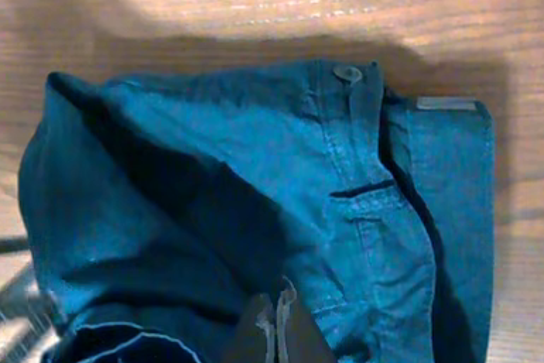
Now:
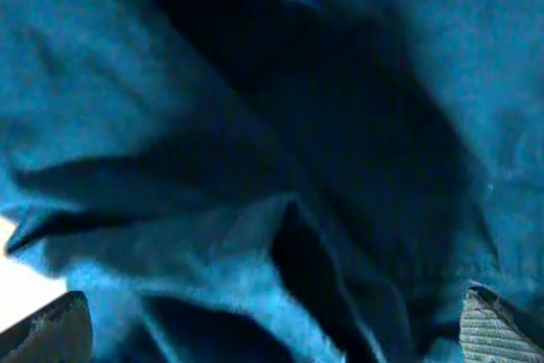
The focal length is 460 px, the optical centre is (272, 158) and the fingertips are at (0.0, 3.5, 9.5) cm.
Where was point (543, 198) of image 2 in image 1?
[346, 244]
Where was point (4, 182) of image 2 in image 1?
[58, 281]
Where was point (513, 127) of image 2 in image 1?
[313, 205]
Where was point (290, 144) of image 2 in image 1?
[211, 240]
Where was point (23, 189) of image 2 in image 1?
[69, 284]
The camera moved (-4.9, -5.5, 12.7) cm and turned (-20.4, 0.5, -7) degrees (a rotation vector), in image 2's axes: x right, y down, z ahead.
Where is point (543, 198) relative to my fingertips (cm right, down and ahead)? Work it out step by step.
In image 1: (346, 244)
Lens distortion: small
Corrected for the turn = (346, 244) rotated by (20.4, -0.5, 7) degrees = (341, 87)
Disparity in x = 341 - 543 = -202 px
Pixels from centre = 341 - 272 = 69 px
Depth = (focal length * move right - pixels from centre * move ahead) / disparity = (460 * (-4.9) - 69 * 12.7) / (-202) = (-2254 - 876.3) / (-202) = -3130.3 / (-202) = 15.5 cm
Right of the camera = (x - centre x) * depth / focal length = (543 - 272) * 15.5 / 460 = 9.1 cm
Down from the camera = (y - centre y) * depth / focal length = (198 - 158) * 15.5 / 460 = 1.3 cm
Offset = (right, down, depth) - fingertips = (9.1, 1.3, 15.5) - (0.0, 3.5, 9.5) = (9.1, -2.2, 6.0) cm
Would the fingertips close on that exact spot? no
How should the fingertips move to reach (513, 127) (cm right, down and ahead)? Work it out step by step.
In image 1: (313, 205)
Lens distortion: small
Corrected for the turn = (313, 205) rotated by (20.4, -0.5, 7) degrees = (314, 44)
Disparity in x = 314 - 513 = -199 px
Pixels from centre = 314 - 272 = 42 px
Depth = (focal length * move right - pixels from centre * move ahead) / disparity = (460 * (-4.9) - 42 * 12.7) / (-199) = (-2254 - 533.4) / (-199) = -2787.4 / (-199) = 14.0 cm
Right of the camera = (x - centre x) * depth / focal length = (513 - 272) * 14.0 / 460 = 7.3 cm
Down from the camera = (y - centre y) * depth / focal length = (127 - 158) * 14.0 / 460 = -0.9 cm
Offset = (right, down, depth) - fingertips = (7.3, -0.9, 14.0) - (0.0, 3.5, 9.5) = (7.3, -4.4, 4.5) cm
Would the fingertips close on that exact spot? no
